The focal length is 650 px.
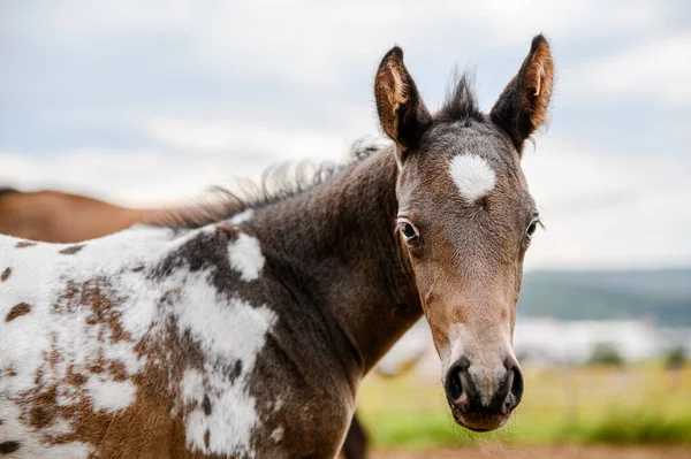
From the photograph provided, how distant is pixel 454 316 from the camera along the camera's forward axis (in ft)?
8.66

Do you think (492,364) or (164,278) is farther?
(164,278)

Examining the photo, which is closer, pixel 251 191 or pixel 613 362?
pixel 251 191

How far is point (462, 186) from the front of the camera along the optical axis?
2.78 metres

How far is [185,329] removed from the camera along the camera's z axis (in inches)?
119

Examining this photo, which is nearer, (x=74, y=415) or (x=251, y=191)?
(x=74, y=415)

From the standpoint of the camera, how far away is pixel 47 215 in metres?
8.47

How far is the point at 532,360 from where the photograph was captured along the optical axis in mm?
19562

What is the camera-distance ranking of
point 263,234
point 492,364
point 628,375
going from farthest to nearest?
point 628,375 → point 263,234 → point 492,364

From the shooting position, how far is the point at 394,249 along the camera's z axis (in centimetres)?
337

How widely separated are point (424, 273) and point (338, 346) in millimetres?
720

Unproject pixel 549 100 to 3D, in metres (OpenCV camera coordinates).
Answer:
(1.06, -0.67, 3.40)

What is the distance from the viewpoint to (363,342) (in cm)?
341

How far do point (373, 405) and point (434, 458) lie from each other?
5.54 metres

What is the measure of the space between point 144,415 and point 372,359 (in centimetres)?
121

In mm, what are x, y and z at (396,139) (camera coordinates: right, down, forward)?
(250, -438, 3191)

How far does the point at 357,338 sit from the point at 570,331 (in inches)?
788

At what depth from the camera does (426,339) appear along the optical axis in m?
15.7

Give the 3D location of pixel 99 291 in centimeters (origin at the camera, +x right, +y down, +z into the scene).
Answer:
(-116, 29, 309)

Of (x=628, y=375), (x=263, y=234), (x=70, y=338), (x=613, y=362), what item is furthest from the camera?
(x=613, y=362)

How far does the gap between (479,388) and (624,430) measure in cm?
1097

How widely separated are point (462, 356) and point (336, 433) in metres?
0.89

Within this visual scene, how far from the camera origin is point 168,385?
290 centimetres
